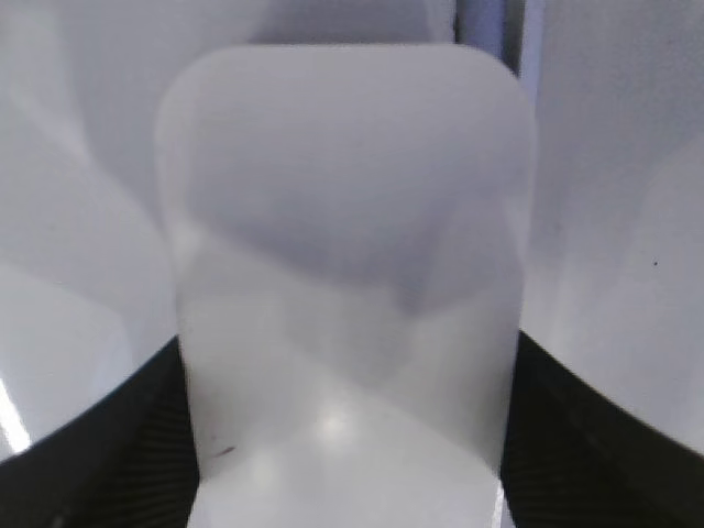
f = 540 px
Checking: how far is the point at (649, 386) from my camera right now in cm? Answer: 18.6 cm.
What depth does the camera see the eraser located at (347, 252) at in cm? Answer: Around 9.0 cm.
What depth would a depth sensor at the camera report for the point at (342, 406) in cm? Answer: Looks like 9.9 cm.
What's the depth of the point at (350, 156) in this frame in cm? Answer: 8.6 cm.
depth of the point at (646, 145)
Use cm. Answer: That's 14.2 cm.
